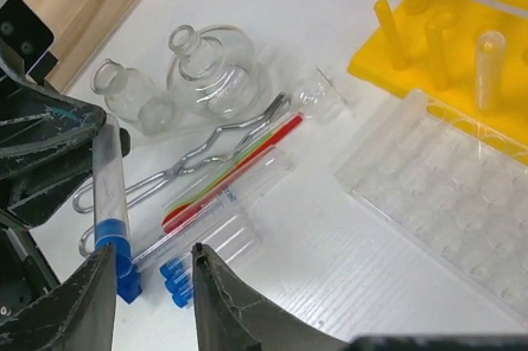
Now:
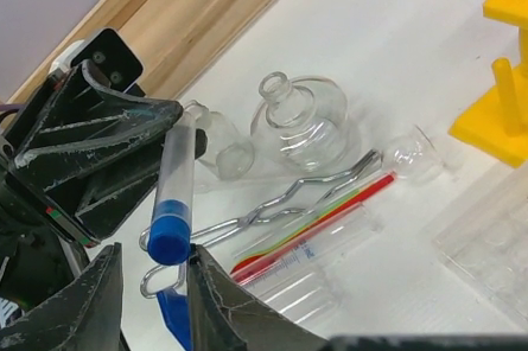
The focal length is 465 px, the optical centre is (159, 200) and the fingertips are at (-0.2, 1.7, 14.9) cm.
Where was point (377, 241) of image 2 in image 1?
[291, 179]
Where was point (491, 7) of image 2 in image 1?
out of view
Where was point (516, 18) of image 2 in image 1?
out of view
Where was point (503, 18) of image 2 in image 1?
out of view
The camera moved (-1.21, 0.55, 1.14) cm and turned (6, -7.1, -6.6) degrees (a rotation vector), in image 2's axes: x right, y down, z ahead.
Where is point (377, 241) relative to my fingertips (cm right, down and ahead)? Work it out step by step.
Match in image 1: (291, 179)
Lens distortion: small, but there's too little parallax to triangulate reliably
Depth: about 32.8 cm
Right of the camera = (x - centre x) * depth / focal length = (377 - 159) * 32.8 / 465 = 15.4 cm
Down from the camera = (y - centre y) * depth / focal length = (241 - 200) * 32.8 / 465 = 2.9 cm
From the fingertips = (right, down, depth) - fingertips = (15.4, 2.9, 32.8) - (-0.2, 1.7, 14.9) = (15.6, 1.2, 17.9) cm
If I closed now, would that point be between the fingertips? no
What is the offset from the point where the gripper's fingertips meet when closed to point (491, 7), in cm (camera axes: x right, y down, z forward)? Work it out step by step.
Match in image 1: out of view, so can't triangulate
Depth: about 26.0 cm
Right of the camera: about 18.8 cm
Down from the camera: about -11.0 cm
From the fingertips = (right, down, depth) - fingertips = (18.8, -11.0, 26.0) - (-0.2, 1.7, 14.9) = (19.0, -12.7, 11.1) cm
If I closed now, would that point be between the fingertips? no
